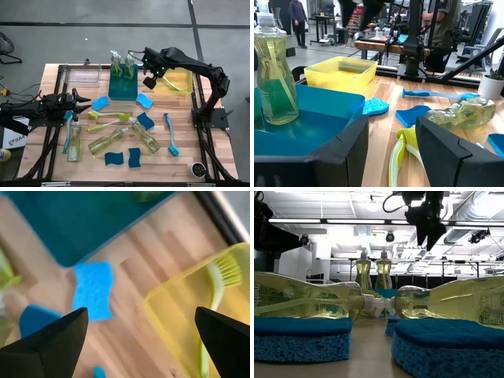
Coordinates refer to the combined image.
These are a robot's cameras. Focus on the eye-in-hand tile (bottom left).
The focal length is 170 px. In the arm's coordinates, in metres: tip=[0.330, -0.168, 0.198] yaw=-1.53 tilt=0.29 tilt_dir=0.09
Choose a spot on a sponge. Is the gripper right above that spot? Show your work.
Sponge: pixel (91, 289)
Going straight down, the gripper lands at: (135, 287)
Offset right in the picture ~ -0.076 m
Offset up in the picture ~ -0.003 m
Picture right, in the arm's axes = (cos(yaw), sin(yaw)) = (cos(-1.53), sin(-1.53)) = (0.041, -0.999)
Picture up, in the arm's axes = (-sin(yaw), cos(yaw)) = (0.999, 0.041)
Move = offset right * picture right + offset up * picture up = -0.076 * (0.041, -0.999) + (-0.003) * (0.999, 0.041) = (-0.006, 0.076) m
Goal = tip + move = (0.330, -0.168) + (-0.006, 0.076) = (0.324, -0.092) m
Length of the move = sqrt((-0.006)**2 + 0.076**2) = 0.076 m
Lined up (within 0.02 m)? 0.076 >= 0.02, so no
